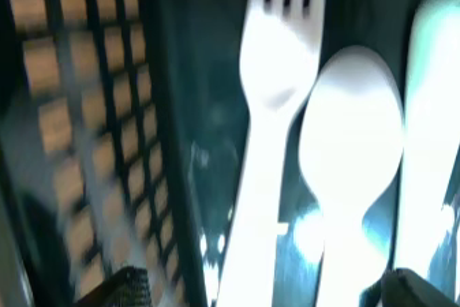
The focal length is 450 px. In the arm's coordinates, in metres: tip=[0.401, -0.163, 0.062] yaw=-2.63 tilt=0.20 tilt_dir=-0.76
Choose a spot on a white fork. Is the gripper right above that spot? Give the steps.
White fork: at (280, 45)
Going straight down, the gripper lands at: (266, 186)
Gap right in the image ≈ 0.003 m
Gap up in the image ≈ 0.049 m
Image right, in the arm's axes = (cos(yaw), sin(yaw)) = (cos(-2.63), sin(-2.63)) = (-0.872, -0.490)
Image up, in the arm's axes = (-sin(yaw), cos(yaw)) = (0.490, -0.872)
Move = gap right × image right + gap up × image up = 0.003 × (-0.872, -0.490) + 0.049 × (0.490, -0.872) = (0.021, -0.044) m
Target = tip + move = (0.401, -0.163) + (0.021, -0.044) = (0.422, -0.207) m
Length of the move = √(0.021² + (-0.044)²) = 0.049 m
Lined up (within 0.02 m)? 0.049 ≥ 0.02, so no
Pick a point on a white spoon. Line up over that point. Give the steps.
White spoon: at (351, 149)
Going straight down, the gripper lands at: (266, 186)
Gap right in the image ≈ 0.028 m
Gap up in the image ≈ 0.015 m
Image right, in the arm's axes = (cos(yaw), sin(yaw)) = (cos(-2.63), sin(-2.63)) = (-0.872, -0.490)
Image up, in the arm's axes = (-sin(yaw), cos(yaw)) = (0.490, -0.872)
Move = gap right × image right + gap up × image up = 0.028 × (-0.872, -0.490) + 0.015 × (0.490, -0.872) = (-0.017, -0.027) m
Target = tip + move = (0.401, -0.163) + (-0.017, -0.027) = (0.384, -0.190) m
Length of the move = √((-0.017)² + (-0.027)²) = 0.032 m
Already lined up (within 0.02 m)? 0.032 ≥ 0.02, so no
